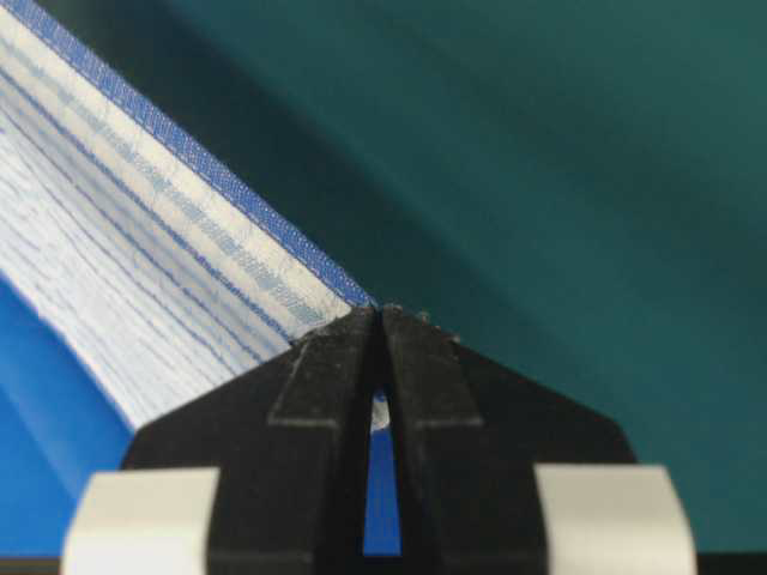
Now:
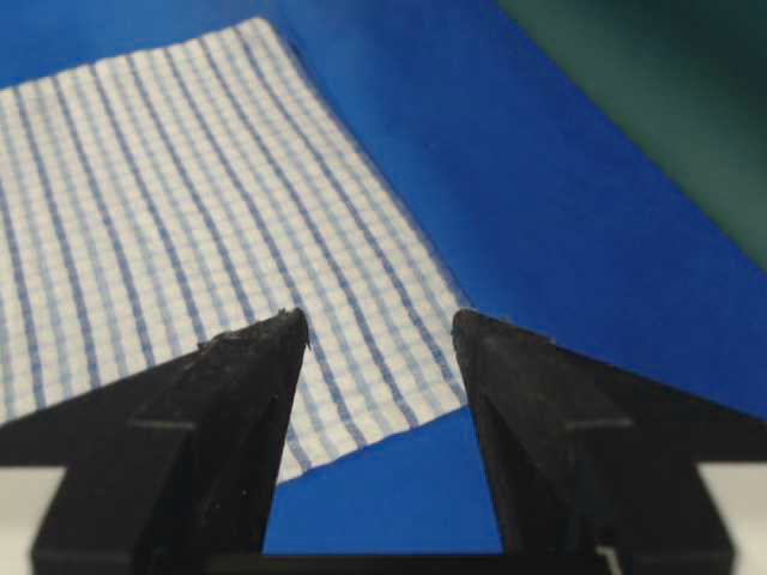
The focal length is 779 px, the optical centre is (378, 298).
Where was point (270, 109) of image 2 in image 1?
out of view
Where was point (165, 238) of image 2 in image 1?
out of view
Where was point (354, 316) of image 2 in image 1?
out of view
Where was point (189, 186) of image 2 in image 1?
out of view
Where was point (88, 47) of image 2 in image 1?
out of view
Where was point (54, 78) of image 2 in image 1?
out of view
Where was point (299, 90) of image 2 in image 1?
out of view
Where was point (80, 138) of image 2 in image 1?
out of view
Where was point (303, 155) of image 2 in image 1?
out of view
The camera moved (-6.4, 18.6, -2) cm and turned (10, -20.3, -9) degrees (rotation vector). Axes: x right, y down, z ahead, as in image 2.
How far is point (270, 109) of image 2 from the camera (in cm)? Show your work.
Same point in image 1: out of view, so can't triangulate
Estimated depth ~ 51.5 cm
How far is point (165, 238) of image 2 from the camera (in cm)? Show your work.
Same point in image 1: out of view, so can't triangulate
Estimated depth ~ 43.4 cm
